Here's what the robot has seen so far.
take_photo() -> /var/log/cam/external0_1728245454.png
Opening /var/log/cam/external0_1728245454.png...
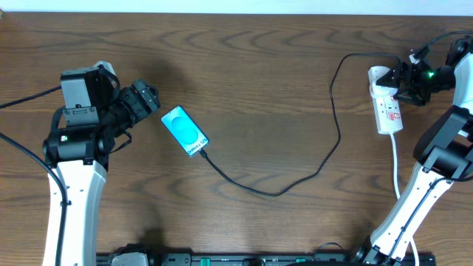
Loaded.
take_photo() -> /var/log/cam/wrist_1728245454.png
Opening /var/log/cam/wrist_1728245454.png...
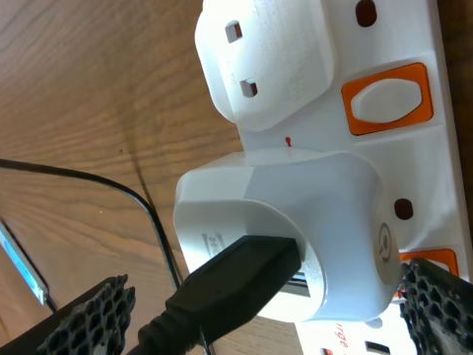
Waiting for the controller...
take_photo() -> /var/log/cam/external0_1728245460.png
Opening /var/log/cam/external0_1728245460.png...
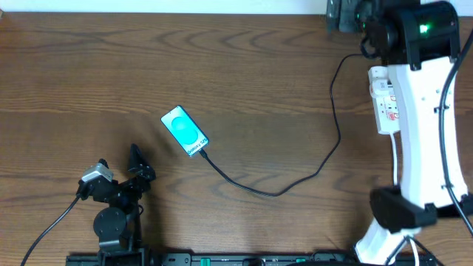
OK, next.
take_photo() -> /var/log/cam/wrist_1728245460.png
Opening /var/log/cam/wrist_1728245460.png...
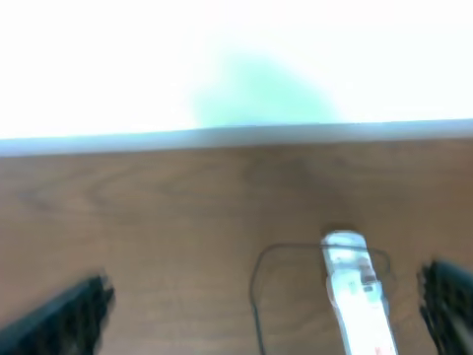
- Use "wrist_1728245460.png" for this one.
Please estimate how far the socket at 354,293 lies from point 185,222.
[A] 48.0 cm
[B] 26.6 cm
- [B] 26.6 cm
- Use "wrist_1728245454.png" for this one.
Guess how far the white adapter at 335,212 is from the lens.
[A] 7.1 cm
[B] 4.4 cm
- [A] 7.1 cm
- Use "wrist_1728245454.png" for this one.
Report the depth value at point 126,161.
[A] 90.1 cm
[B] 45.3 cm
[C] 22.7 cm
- [C] 22.7 cm
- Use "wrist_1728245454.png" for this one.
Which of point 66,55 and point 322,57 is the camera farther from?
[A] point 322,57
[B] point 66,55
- [B] point 66,55
